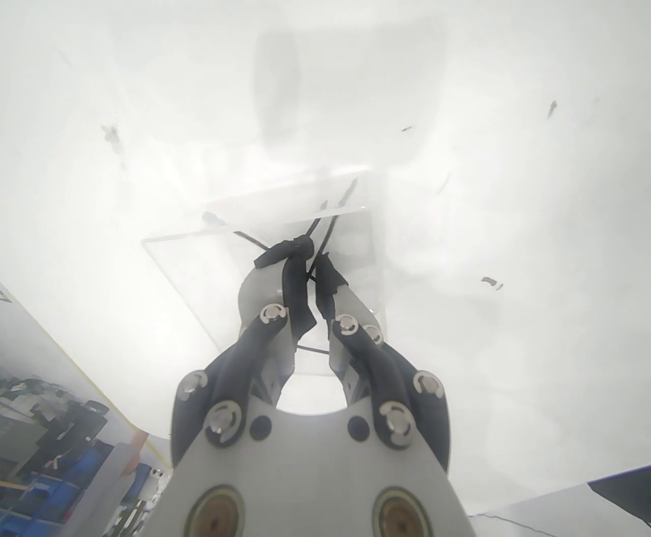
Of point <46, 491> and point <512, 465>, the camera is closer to point <512, 465>.
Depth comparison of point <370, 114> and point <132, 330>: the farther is point <132, 330>.
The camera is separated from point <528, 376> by 6.2 in.
